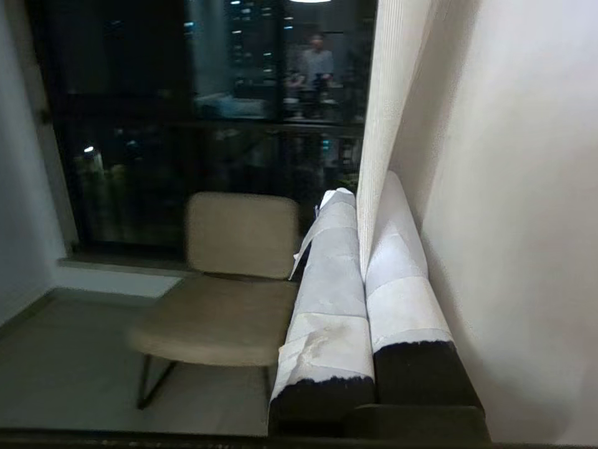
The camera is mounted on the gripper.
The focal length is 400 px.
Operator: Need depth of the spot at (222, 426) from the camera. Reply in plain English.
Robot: It's roughly 158 cm from the lens.
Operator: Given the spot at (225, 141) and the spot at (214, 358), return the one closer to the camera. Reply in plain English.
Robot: I'd say the spot at (214, 358).
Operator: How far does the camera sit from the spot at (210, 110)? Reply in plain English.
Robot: Close to 197 cm.
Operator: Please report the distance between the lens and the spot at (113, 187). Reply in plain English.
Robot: I'd say 224 cm.
